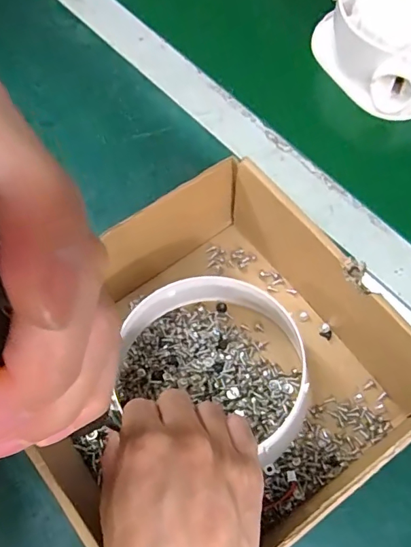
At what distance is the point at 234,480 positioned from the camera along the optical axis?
0.654 ft

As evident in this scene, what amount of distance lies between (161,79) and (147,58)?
1.14 inches

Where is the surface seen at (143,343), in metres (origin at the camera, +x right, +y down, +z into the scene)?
(-0.043, 0.050, 0.320)

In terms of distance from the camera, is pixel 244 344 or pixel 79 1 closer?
pixel 244 344

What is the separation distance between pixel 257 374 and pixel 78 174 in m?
0.224

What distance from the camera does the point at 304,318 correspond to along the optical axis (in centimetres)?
32.2

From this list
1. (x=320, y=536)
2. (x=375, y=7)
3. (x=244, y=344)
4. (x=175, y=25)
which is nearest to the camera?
(x=320, y=536)

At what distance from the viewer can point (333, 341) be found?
1.042ft

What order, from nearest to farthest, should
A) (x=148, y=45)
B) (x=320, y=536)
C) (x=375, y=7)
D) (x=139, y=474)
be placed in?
1. (x=139, y=474)
2. (x=320, y=536)
3. (x=375, y=7)
4. (x=148, y=45)

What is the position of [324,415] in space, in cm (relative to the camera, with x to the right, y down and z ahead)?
(7.9, 9.5, 29.1)

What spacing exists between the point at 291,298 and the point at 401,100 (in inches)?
8.05

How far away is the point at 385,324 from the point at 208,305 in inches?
4.87

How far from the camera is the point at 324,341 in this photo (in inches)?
12.48

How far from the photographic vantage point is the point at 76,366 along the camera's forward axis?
0.109m

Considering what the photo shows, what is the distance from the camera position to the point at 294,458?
0.278 meters

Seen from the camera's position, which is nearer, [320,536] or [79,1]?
[320,536]

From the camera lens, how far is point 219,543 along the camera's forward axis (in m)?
0.178

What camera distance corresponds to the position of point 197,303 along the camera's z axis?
0.331m

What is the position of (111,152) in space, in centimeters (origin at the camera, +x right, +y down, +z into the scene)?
(-7.7, -9.7, 40.7)

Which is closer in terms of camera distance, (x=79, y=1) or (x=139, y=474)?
(x=139, y=474)

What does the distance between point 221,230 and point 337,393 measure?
0.149 meters

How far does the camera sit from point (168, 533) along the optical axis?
0.174m

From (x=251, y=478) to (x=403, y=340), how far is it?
0.385ft
